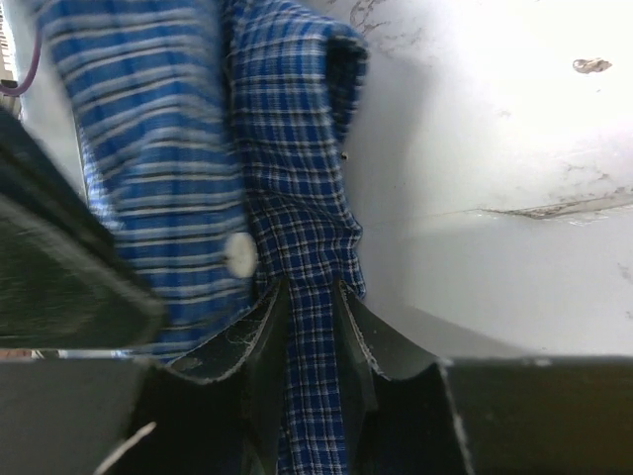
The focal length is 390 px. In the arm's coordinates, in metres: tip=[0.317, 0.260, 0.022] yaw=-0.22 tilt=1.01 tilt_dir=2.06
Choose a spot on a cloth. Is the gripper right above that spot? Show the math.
Cloth: pixel (214, 108)
Where the gripper would land: (309, 292)
Gap right in the image: about 0.003 m
Gap up in the image: about 0.063 m
Image right, in the arm's axes = (cos(yaw), sin(yaw)) = (cos(-0.22), sin(-0.22)) = (0.976, -0.218)
Image up, in the arm's axes = (-sin(yaw), cos(yaw)) = (0.218, 0.976)
Move = gap right * image right + gap up * image up = 0.003 * (0.976, -0.218) + 0.063 * (0.218, 0.976) = (0.017, 0.061) m
New position = tip + move = (0.317, 0.260) + (0.017, 0.061) = (0.334, 0.321) m
Length of the move = sqrt(0.017^2 + 0.061^2) = 0.063 m
Lined up (within 0.02 m)? 0.063 >= 0.02, so no
